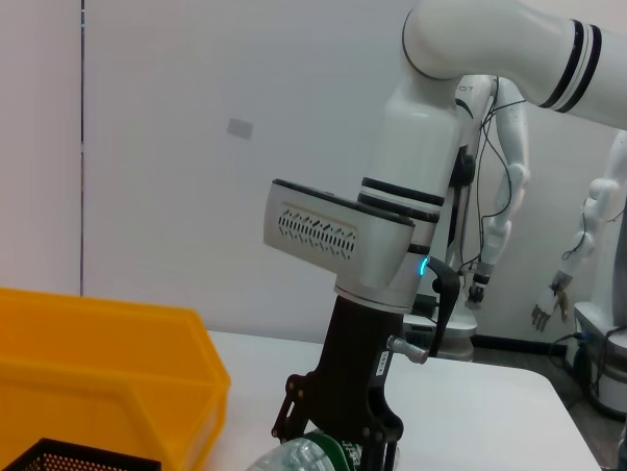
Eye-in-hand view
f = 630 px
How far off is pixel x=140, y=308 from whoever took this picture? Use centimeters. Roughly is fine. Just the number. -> 53
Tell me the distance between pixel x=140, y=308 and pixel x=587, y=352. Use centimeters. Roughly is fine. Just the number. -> 247
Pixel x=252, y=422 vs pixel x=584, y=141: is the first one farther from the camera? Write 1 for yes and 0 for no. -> 0
